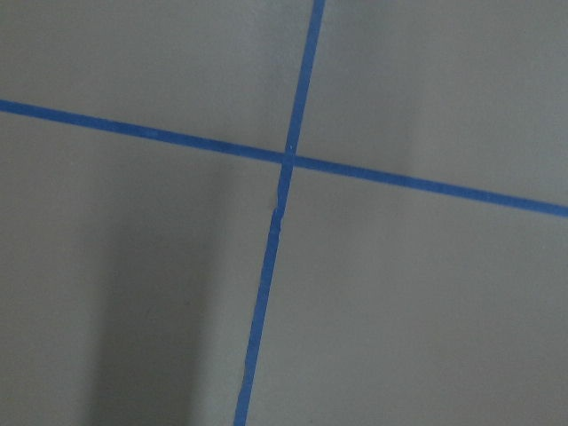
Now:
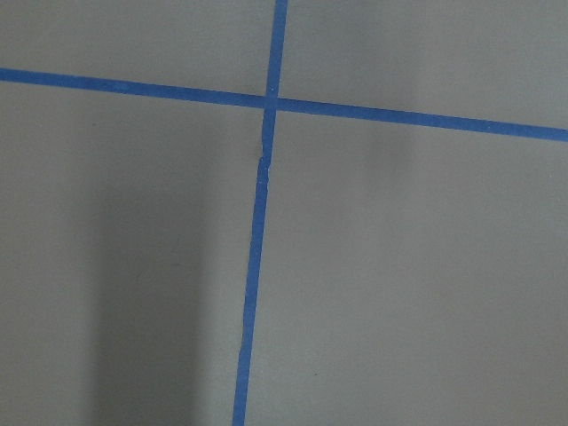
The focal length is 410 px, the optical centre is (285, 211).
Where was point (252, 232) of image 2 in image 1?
[261, 279]
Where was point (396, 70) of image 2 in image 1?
[406, 139]
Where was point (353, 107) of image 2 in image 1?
[364, 170]
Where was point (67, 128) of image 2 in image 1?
[97, 167]
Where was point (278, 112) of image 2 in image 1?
[294, 168]
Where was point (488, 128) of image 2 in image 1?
[488, 198]
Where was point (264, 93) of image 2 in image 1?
[283, 150]
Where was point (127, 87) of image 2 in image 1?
[157, 134]
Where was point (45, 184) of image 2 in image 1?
[71, 217]
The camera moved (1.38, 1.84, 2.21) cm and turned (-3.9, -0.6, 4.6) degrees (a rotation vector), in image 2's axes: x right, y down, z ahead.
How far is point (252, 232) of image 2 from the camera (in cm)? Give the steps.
In image 1: (261, 279)
Lens distortion: small
Without the rotation = (261, 279) rotated by (3.9, 0.6, -4.6) degrees = (270, 252)
Disparity in y = 252 - 232 = 20 px
Pixels from centre = 252 - 211 = 41 px
Depth = (focal length · move down - pixels from centre · move ahead) / disparity = (410 · 1.84 - 41 · 2.21) / 20 = (754.4 - 90.61) / 20 = 663.79 / 20 = 33.2 cm
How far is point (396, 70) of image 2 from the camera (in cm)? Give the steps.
In image 1: (406, 139)
Lens distortion: small
Without the rotation = (406, 139) rotated by (3.9, 0.6, -4.6) degrees = (405, 100)
Disparity in y = 100 - 70 = 30 px
Pixels from centre = 100 - 211 = -111 px
Depth = (focal length · move down - pixels from centre · move ahead) / disparity = (410 · 1.84 - (-111) · 2.21) / 30 = (754.4 - (-245.31)) / 30 = 999.71 / 30 = 33.3 cm
